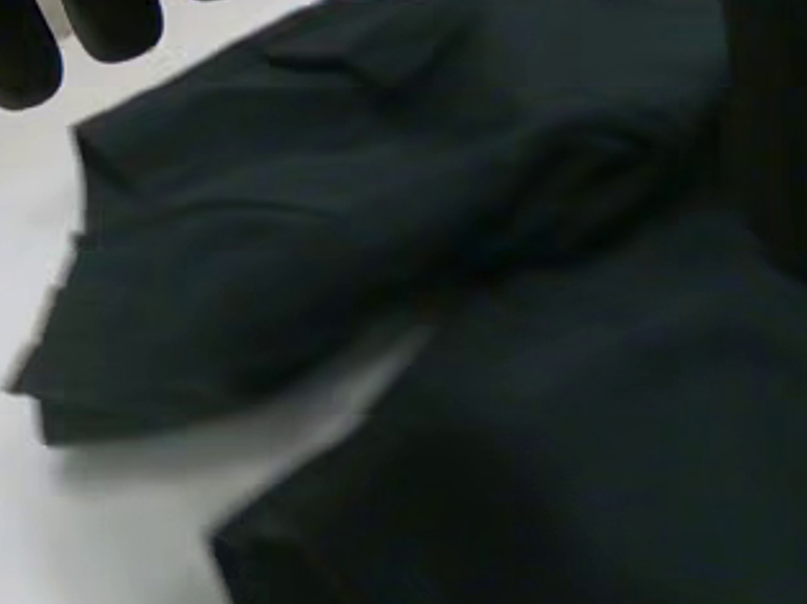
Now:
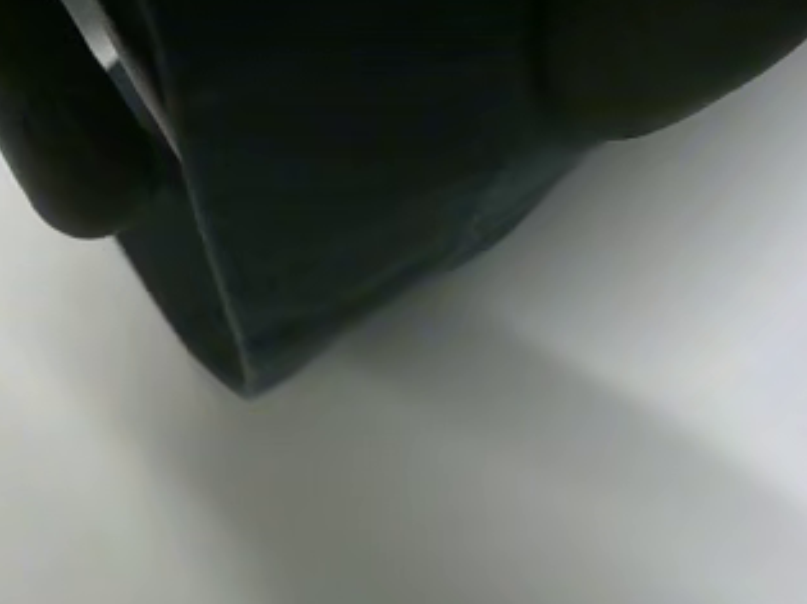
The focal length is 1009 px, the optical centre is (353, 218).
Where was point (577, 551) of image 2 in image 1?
out of view
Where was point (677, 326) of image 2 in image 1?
out of view
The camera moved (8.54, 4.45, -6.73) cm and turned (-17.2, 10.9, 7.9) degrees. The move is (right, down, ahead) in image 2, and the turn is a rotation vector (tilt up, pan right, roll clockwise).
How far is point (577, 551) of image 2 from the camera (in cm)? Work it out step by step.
Same point in image 1: out of view, so can't triangulate
Estimated depth ~ 19.5 cm
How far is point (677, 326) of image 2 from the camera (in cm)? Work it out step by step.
Same point in image 1: out of view, so can't triangulate
Estimated depth ~ 21.2 cm
